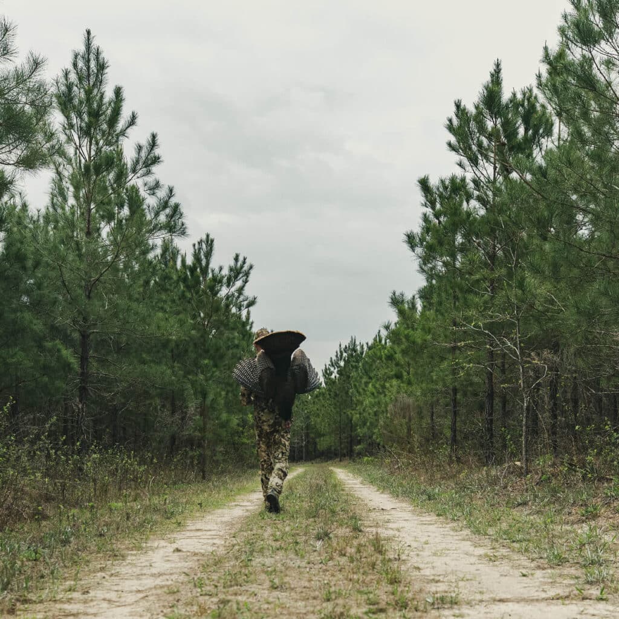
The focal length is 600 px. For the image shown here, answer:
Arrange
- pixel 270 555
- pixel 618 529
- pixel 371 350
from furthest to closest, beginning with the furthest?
pixel 371 350, pixel 618 529, pixel 270 555

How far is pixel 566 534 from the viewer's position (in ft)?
20.0

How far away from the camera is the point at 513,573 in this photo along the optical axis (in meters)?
4.31

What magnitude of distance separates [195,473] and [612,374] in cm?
1259

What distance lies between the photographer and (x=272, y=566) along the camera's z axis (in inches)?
176

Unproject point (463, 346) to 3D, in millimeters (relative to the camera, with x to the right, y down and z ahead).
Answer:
(3536, 837, 13742)

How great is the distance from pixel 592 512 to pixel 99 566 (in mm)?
5582

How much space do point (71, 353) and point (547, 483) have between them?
10.6m

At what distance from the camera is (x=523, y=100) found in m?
12.6

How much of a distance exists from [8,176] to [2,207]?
284 inches

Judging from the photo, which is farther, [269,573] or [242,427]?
[242,427]

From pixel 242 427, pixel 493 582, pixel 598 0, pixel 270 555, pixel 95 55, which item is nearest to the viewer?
pixel 493 582

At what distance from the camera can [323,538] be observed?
5594 millimetres

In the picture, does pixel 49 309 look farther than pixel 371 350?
No

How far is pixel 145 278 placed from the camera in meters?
18.1

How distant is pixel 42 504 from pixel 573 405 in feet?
33.3

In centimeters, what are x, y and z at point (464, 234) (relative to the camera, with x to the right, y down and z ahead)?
(347, -167, 1344)

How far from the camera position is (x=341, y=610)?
325 cm

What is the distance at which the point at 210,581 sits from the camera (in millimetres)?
4035

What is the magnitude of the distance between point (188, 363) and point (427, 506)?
10.1 meters

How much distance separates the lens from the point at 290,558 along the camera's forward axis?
15.7 feet

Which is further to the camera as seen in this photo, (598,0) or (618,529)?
(598,0)

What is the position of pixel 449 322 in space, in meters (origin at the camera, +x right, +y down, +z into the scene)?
(3.35, 0.31, 14.37)
